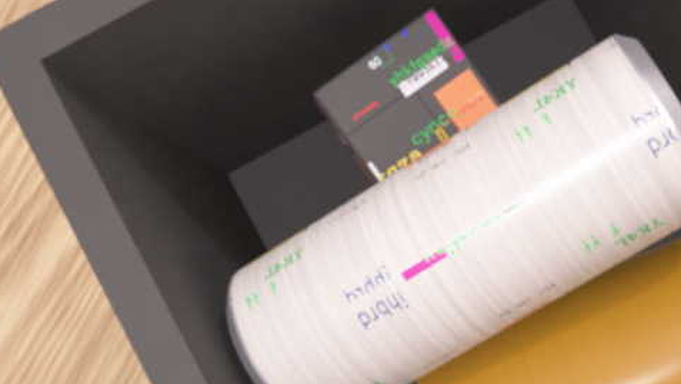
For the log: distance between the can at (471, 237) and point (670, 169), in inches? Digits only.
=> 2.0
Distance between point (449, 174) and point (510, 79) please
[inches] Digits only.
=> 8.5
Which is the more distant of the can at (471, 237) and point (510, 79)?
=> point (510, 79)
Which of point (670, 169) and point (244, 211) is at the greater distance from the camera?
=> point (244, 211)
